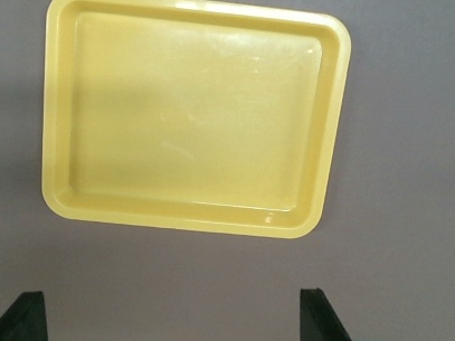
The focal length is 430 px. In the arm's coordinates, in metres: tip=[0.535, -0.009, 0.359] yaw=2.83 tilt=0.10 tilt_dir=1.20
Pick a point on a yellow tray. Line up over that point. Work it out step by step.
Yellow tray: pixel (192, 110)
Spot straight below the gripper: (191, 126)
Offset right in the image ≈ 0.002 m
Offset up in the image ≈ 0.020 m
Image right, in the arm's axes = (cos(yaw), sin(yaw)) = (cos(2.83), sin(2.83)) = (-0.952, 0.307)
Image up, in the arm's axes = (-sin(yaw), cos(yaw)) = (-0.307, -0.952)
Move = offset right × image right + offset up × image up = 0.002 × (-0.952, 0.307) + 0.020 × (-0.307, -0.952) = (-0.008, -0.018) m
Target = tip + move = (0.535, -0.009) + (-0.008, -0.018) = (0.527, -0.027) m
Length of the move = √((-0.008)² + (-0.018)²) = 0.01970 m
Lined up before moving (within 0.02 m)? 0.01970 < 0.02, so yes
